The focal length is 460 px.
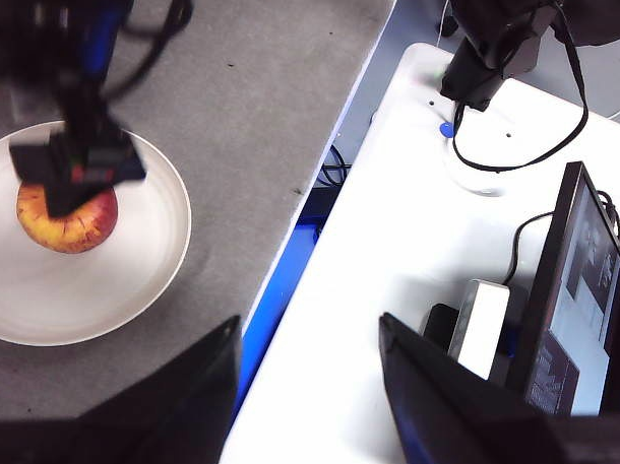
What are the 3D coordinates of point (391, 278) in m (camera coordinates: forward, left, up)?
(0.438, -0.078, -0.045)

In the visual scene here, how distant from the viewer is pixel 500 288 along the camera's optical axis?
31.9cm

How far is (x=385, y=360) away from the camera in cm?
12.3

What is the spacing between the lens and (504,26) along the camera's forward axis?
39.1 cm

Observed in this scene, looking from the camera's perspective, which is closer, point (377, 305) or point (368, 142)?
point (377, 305)

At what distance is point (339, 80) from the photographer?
19.99 inches

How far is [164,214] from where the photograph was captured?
16.40 inches

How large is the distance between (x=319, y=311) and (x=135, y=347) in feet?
0.516

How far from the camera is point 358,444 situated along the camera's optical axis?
38.1 centimetres

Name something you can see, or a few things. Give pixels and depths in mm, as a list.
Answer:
- monitor (578,297): 338 mm
- white bench (385,247): 448 mm
- apple (68,218): 351 mm

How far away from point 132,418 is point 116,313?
329 millimetres

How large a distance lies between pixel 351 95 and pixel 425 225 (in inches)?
6.61

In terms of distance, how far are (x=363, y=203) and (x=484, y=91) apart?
0.590 feet

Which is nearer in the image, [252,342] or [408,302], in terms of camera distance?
[252,342]

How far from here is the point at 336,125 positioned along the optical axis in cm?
49.5

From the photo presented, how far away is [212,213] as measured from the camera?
1.414 feet

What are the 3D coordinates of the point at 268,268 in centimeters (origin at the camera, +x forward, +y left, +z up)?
(41.7, 3.7, -3.3)

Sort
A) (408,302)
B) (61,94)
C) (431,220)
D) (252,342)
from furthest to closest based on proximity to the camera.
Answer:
(431,220)
(408,302)
(252,342)
(61,94)
